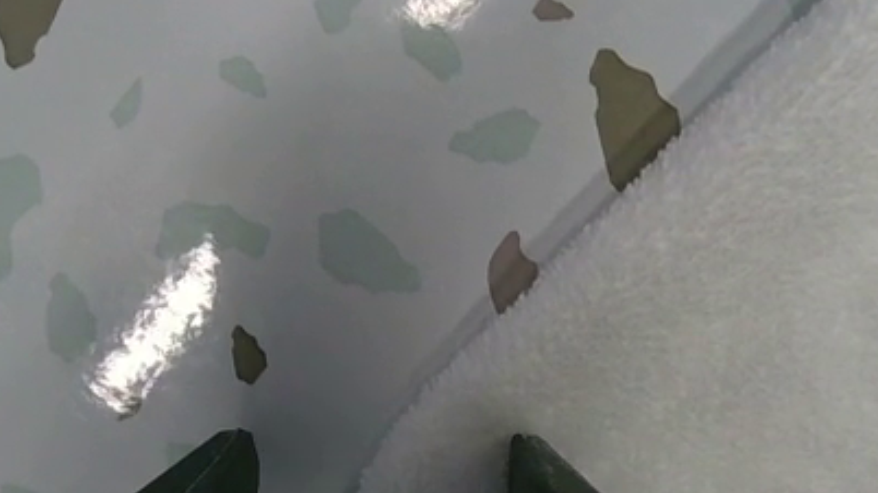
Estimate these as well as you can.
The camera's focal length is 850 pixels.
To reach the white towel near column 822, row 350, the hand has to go right.
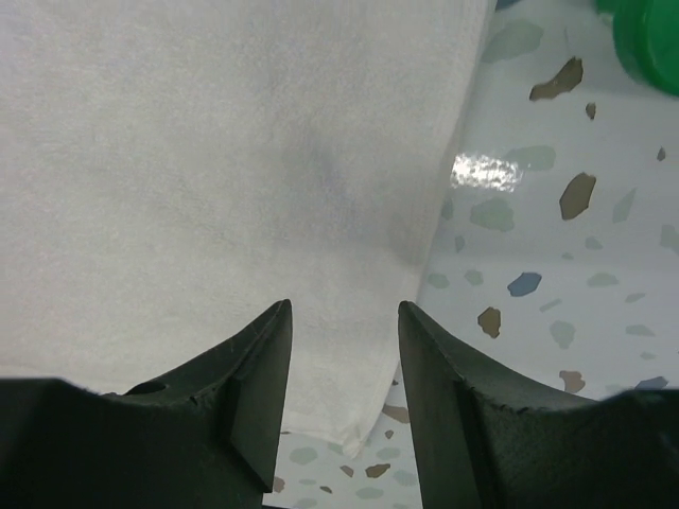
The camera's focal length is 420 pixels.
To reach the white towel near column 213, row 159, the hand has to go left.
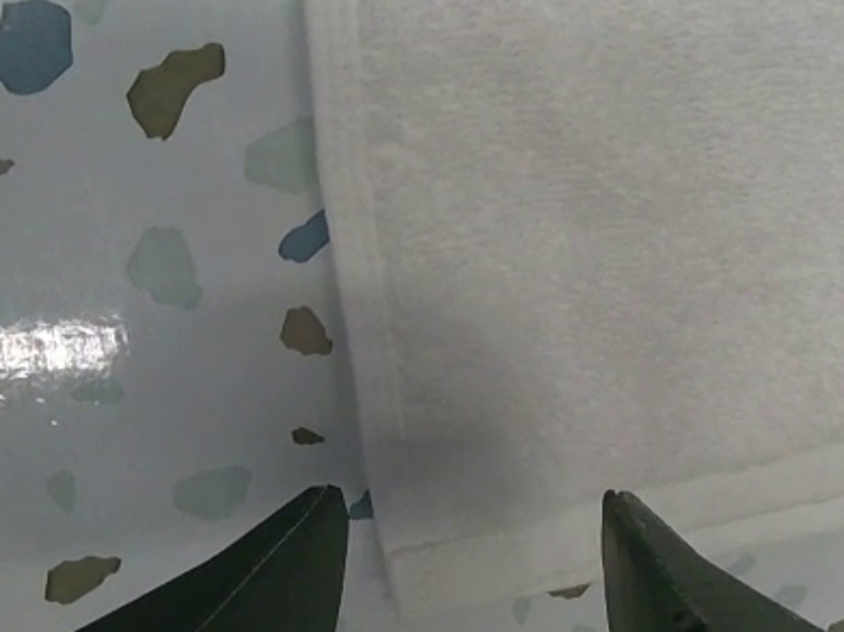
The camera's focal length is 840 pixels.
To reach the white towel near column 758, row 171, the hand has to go right.
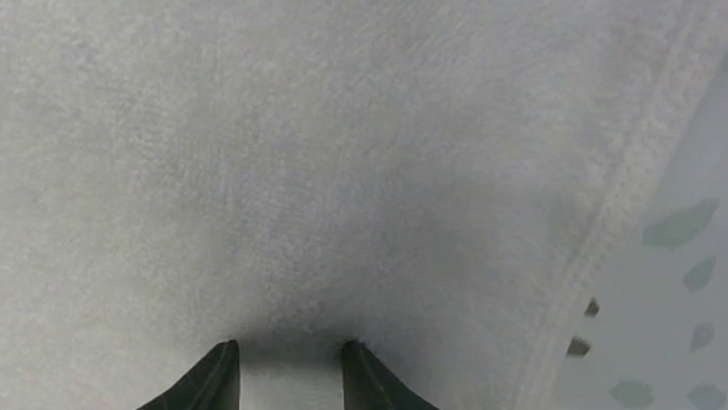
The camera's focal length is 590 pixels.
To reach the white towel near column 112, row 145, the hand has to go left.
